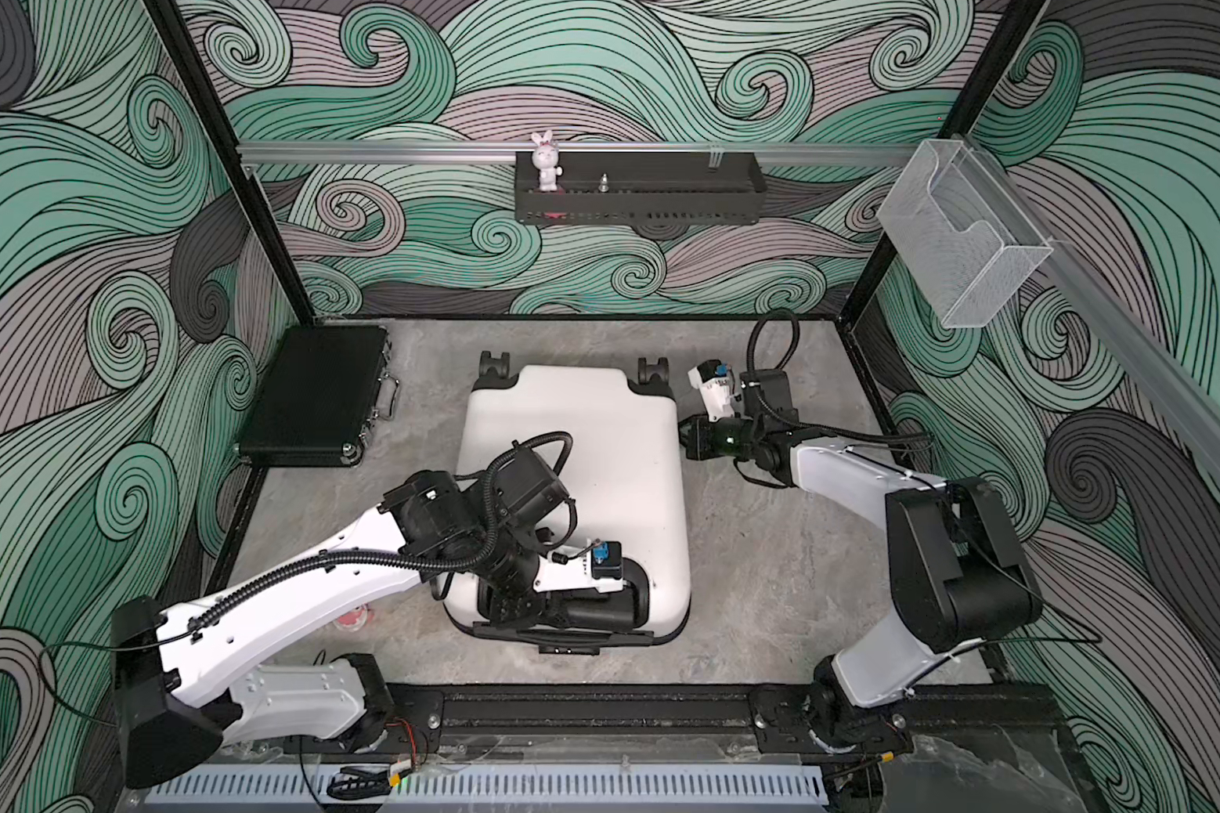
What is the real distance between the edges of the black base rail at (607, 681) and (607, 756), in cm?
8.5
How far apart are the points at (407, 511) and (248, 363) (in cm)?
73.5
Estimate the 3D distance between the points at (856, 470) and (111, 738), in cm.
95.5
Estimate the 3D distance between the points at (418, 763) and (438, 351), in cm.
71.0
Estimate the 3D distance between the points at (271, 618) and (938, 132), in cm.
115.7
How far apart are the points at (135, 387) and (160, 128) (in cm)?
37.4
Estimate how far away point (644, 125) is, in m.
0.96
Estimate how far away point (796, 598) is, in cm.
85.3
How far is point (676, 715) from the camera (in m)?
0.76
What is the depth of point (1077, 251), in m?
0.73
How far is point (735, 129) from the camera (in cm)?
96.0
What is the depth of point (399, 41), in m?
0.85
